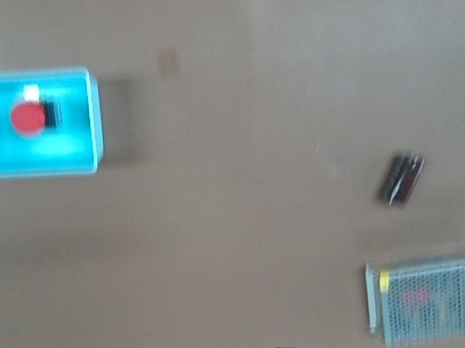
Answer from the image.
the red button @ (27, 114) measured width	37 millimeters.
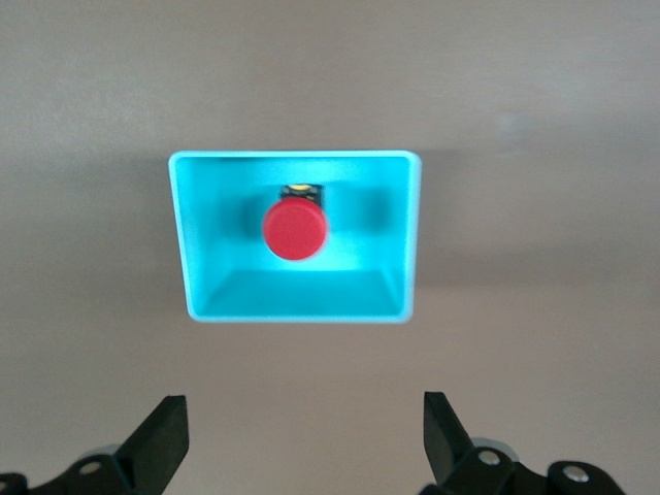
the cyan box measured width	140 millimeters.
